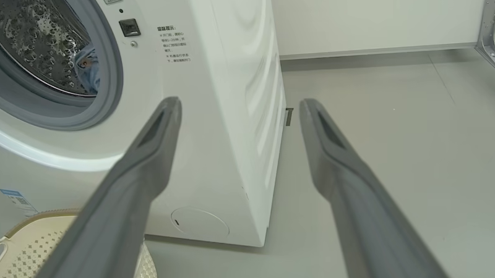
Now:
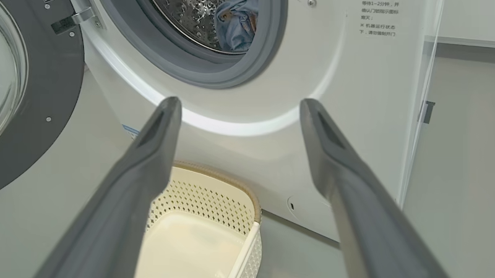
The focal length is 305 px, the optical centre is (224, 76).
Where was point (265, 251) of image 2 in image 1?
[159, 271]
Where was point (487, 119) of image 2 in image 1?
[330, 113]
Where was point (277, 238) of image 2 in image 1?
[167, 257]
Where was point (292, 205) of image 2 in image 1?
[176, 221]
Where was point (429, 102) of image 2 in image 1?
[289, 108]
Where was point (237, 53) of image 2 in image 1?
[101, 94]
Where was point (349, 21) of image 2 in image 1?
[159, 54]
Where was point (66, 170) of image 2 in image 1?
out of view
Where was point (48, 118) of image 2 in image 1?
out of view
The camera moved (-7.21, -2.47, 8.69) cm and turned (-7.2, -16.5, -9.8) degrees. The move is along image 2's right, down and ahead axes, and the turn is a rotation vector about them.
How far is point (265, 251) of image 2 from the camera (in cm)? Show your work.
Same point in image 1: (159, 271)
Lens distortion: small
With the camera's turn undone = (159, 271) rotated by (7.2, 16.5, 9.8) degrees = (223, 211)
Disparity in x = 223 - 265 = -42 px
Pixels from centre = 223 - 224 = -1 px
Depth = (focal length × move right - pixels from centre × move ahead) / disparity = (305 × (-7.21) - (-1) × 8.69) / (-42) = (-2199.05 - (-8.69)) / (-42) = -2190.36 / (-42) = 52.2 cm
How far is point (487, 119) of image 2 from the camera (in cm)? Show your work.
Same point in image 1: (330, 113)
Lens distortion: too large to triangulate
Depth by eye ≈ 64.5 cm
